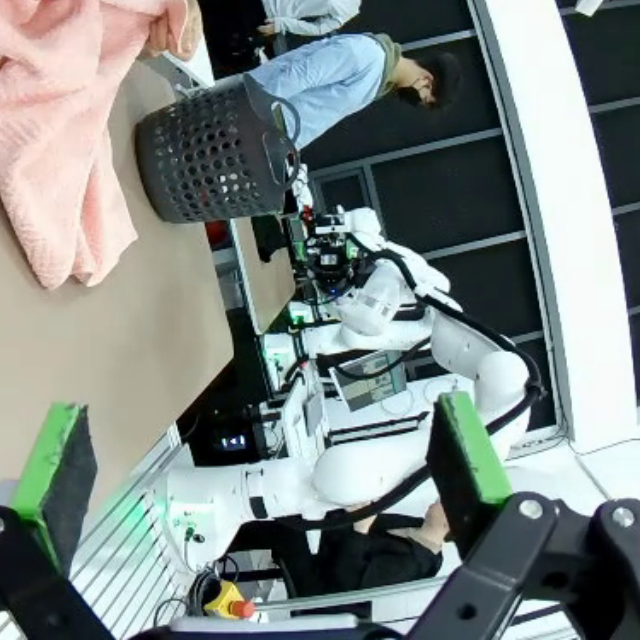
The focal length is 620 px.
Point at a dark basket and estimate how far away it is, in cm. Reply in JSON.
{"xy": [215, 149], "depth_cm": 91.4}
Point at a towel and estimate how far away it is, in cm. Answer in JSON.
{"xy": [58, 46], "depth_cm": 56.3}
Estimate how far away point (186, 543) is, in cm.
102.6
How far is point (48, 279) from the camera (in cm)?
58.4
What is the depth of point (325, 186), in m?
5.112
